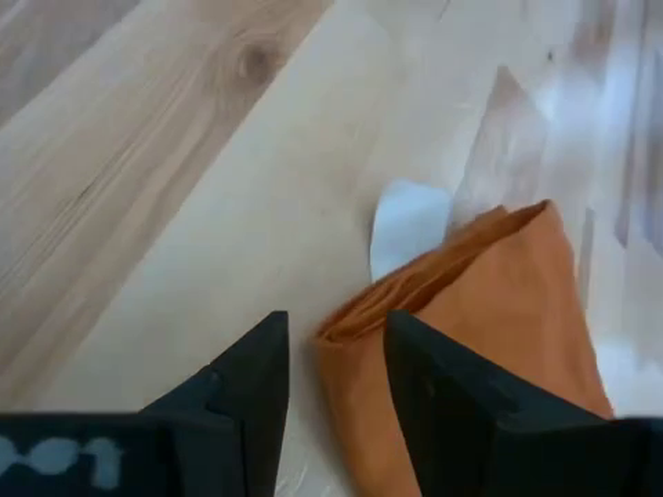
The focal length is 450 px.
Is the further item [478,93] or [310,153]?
[478,93]

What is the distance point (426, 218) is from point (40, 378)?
13.7 cm

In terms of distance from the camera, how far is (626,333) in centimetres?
26.0

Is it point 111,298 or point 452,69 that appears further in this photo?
point 452,69

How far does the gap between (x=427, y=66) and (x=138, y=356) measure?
0.173m

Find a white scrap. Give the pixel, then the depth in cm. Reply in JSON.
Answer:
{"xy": [409, 228], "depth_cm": 17.0}

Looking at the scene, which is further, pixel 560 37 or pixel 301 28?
pixel 560 37

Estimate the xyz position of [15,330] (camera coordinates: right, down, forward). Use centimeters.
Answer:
(-7.0, 1.8, 9.4)

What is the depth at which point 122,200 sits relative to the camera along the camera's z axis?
11.4 cm

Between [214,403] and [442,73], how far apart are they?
19.5 cm

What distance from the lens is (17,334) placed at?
9.4cm

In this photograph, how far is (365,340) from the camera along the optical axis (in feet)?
0.431

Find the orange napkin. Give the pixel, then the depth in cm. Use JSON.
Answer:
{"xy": [492, 332], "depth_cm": 16.1}

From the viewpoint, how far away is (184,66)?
13.3 cm

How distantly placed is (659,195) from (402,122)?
256mm

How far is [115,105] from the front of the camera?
11.8cm

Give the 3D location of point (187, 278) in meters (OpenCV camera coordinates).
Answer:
(-0.039, 0.008, 0.120)

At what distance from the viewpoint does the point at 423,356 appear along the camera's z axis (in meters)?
0.082

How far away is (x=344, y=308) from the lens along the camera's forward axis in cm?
14.5
